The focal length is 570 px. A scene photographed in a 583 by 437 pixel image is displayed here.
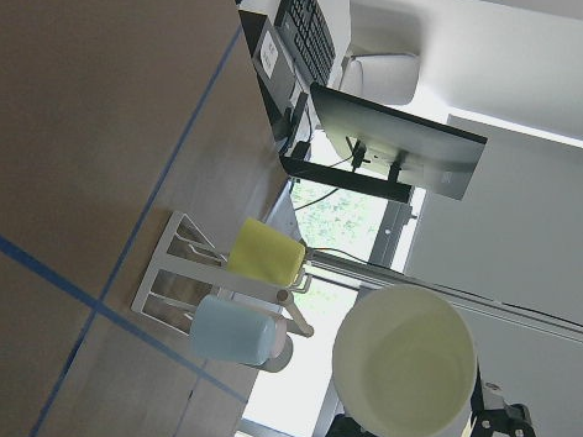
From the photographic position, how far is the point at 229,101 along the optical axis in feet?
2.58

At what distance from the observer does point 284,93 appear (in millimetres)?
1106

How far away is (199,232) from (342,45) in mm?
1058

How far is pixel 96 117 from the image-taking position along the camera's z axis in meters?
0.53

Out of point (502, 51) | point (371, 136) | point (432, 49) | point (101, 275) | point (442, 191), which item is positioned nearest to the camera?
point (101, 275)

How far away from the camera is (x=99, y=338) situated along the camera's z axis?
2.071ft

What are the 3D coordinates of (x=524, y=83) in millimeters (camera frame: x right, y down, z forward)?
(1009, -587, 2469)

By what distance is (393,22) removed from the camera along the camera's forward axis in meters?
2.41

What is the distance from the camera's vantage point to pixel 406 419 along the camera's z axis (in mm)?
369

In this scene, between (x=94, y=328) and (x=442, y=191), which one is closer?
(x=94, y=328)

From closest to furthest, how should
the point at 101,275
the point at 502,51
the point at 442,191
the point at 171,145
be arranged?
1. the point at 101,275
2. the point at 171,145
3. the point at 442,191
4. the point at 502,51

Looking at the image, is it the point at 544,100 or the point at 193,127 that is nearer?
the point at 193,127

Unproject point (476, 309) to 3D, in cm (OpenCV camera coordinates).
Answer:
(43.4, 21.4, 133.0)

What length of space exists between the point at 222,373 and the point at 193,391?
0.426 ft

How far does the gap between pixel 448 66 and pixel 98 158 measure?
2268 mm

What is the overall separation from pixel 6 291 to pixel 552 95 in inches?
98.45

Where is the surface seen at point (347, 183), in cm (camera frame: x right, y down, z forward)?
(12.1, -7.6, 123.6)

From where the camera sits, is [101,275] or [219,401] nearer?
[101,275]

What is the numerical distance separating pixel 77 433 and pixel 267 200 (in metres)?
0.54

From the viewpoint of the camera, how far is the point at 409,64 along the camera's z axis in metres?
2.41

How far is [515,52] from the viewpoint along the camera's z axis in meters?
2.31

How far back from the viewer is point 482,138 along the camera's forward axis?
3.085 feet

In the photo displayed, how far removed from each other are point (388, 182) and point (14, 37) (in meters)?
0.90
